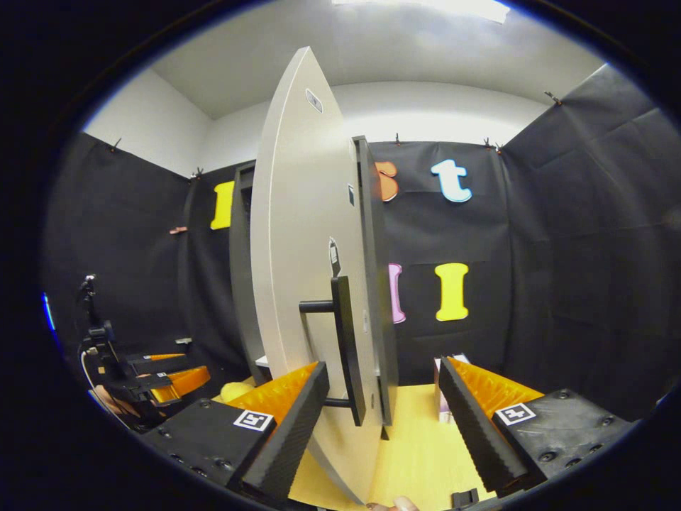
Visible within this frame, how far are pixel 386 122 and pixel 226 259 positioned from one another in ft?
3.87

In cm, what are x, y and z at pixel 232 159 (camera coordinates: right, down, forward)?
(-71.0, -67.7, 120.7)

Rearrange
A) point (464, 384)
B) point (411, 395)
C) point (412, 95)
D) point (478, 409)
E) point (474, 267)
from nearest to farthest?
1. point (478, 409)
2. point (464, 384)
3. point (411, 395)
4. point (474, 267)
5. point (412, 95)

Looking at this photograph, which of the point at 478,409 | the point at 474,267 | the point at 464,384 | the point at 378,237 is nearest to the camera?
the point at 478,409

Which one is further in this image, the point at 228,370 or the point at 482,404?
the point at 228,370

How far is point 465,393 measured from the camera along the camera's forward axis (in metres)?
0.08

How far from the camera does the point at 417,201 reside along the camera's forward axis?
0.94 metres

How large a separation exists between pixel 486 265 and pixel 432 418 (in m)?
0.75

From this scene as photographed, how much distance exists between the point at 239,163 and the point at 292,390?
4.301ft

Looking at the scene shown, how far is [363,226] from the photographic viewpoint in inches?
17.56

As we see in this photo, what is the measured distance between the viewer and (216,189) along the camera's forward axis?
3.583ft

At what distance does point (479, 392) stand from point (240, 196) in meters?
0.65

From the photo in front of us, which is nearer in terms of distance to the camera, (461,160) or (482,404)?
(482,404)

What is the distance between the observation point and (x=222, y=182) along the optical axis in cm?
108.9

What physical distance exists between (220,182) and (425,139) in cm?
114.7

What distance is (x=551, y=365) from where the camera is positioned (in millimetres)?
550

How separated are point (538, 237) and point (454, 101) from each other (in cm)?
111.4

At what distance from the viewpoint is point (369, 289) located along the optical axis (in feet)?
1.40

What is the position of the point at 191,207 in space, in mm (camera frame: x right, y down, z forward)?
(-893, -316, 1104)

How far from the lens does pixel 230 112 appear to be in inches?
54.51

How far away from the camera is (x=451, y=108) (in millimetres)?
1015

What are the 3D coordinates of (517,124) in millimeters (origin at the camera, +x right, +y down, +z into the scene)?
(1103, -1019, 913)

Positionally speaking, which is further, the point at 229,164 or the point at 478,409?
the point at 229,164
